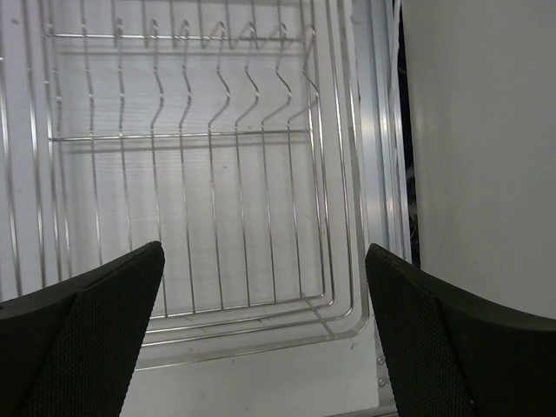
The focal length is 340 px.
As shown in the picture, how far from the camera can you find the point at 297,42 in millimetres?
413

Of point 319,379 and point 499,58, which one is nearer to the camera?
point 499,58

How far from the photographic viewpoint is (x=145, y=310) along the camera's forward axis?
130 mm

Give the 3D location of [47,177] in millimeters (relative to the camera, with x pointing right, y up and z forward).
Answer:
(-249, 39, 363)

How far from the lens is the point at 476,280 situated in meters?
0.40

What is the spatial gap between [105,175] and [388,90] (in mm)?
388

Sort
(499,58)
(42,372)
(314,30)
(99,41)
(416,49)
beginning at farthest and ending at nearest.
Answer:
1. (416,49)
2. (314,30)
3. (99,41)
4. (499,58)
5. (42,372)

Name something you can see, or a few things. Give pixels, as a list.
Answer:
- wire dish rack [201, 174]

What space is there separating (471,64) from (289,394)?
0.44 meters

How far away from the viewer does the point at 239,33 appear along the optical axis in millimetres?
400

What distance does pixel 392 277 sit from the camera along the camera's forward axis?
0.385ft

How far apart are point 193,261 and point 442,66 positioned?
0.39 meters

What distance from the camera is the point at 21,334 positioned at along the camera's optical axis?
0.07 metres

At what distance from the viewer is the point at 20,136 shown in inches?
14.13

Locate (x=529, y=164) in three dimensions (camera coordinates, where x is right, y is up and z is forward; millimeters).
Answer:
(238, 47, 318)

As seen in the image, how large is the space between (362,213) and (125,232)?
28.5 cm

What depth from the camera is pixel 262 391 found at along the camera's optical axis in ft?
1.33

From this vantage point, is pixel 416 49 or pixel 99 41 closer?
pixel 99 41
